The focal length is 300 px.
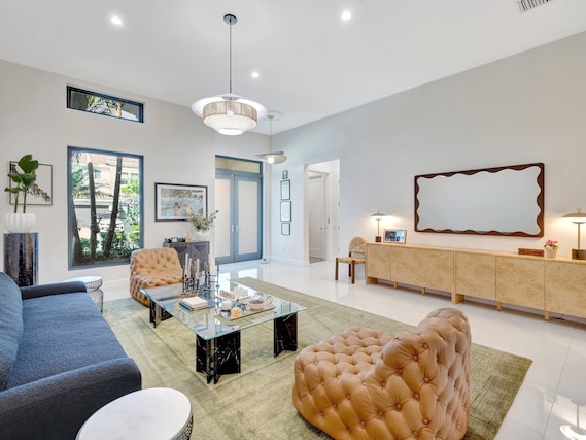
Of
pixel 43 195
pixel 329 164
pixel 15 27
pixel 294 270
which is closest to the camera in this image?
pixel 15 27

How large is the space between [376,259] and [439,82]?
3.21m

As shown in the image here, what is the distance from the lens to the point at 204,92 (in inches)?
220

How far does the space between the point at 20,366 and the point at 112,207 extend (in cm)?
446

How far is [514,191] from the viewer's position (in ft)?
14.2

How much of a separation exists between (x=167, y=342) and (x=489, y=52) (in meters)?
5.59

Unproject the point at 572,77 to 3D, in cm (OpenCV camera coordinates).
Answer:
(357, -182, 387)

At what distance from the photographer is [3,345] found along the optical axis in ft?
4.97

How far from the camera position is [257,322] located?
2.64m

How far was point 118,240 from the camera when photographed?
5683mm

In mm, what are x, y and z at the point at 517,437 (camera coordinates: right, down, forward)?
(1400, 1356, 1881)

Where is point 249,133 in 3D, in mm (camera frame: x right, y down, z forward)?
(-1170, -2340, 8108)

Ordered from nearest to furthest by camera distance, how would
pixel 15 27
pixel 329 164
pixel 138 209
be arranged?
1. pixel 15 27
2. pixel 138 209
3. pixel 329 164

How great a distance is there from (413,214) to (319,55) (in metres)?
3.13

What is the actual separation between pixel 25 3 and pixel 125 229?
3.58 metres

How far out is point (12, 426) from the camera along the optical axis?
1.21 m

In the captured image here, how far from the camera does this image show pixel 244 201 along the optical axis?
843 cm

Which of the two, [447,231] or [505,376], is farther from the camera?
[447,231]

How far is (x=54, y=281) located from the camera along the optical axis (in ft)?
16.1

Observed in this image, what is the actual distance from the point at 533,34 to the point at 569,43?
0.50 meters

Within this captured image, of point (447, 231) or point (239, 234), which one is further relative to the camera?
point (239, 234)

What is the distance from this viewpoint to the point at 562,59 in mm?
3927

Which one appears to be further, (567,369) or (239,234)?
(239,234)
